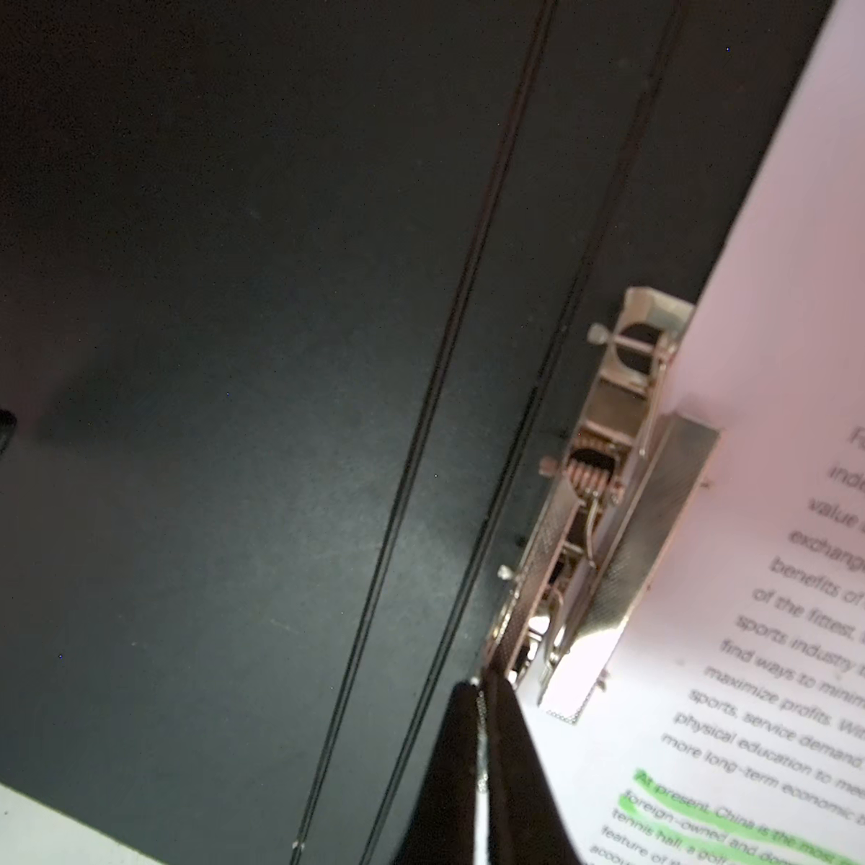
Question: to get to the silver metal spring clip at (620, 525), which way does the gripper go and how far on each axis
(Unit: centimeters)
Answer: right by 3.0, up by 2.9, forward by 1.6

